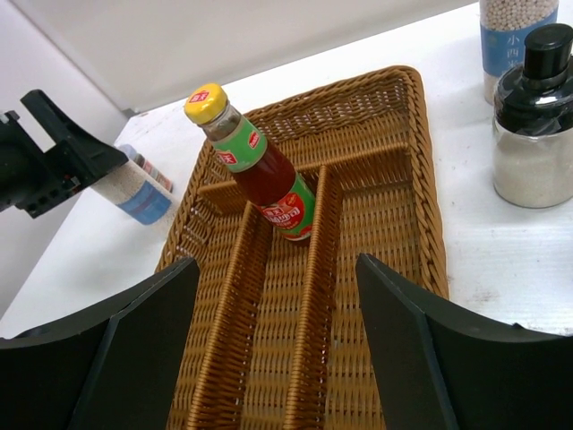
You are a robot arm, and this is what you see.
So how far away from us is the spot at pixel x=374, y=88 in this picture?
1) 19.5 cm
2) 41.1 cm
2)
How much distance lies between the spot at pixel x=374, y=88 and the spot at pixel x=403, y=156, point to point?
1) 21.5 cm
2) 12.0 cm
2)
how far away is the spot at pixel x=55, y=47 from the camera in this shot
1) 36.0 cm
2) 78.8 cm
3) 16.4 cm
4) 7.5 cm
2)
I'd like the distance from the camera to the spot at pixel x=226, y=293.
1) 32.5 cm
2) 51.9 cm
1)
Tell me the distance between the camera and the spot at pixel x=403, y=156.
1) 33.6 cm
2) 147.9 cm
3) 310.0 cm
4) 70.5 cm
1)
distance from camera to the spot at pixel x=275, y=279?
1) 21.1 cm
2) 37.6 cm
2)
